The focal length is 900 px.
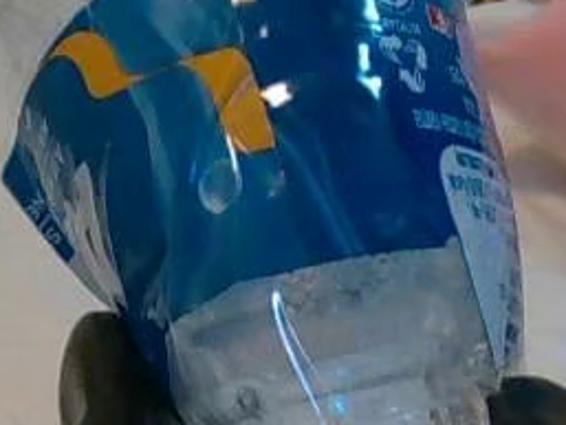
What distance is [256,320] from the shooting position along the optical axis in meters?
0.090

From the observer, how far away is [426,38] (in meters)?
0.099

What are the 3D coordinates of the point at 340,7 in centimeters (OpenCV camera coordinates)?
(0.6, -2.0, 9.4)

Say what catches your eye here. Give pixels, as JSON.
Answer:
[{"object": "clear bottle", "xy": [258, 212]}]

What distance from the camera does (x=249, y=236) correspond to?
89mm

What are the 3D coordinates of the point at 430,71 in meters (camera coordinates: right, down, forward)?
(0.016, -0.014, 0.097)

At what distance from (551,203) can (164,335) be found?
47.1cm

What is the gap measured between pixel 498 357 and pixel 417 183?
0.070ft

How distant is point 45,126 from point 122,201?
14 millimetres

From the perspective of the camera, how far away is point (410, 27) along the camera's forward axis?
98 millimetres

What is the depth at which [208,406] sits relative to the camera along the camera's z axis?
0.093m

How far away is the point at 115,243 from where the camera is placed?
0.095 metres

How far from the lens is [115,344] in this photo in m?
0.099

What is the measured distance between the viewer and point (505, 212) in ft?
0.335
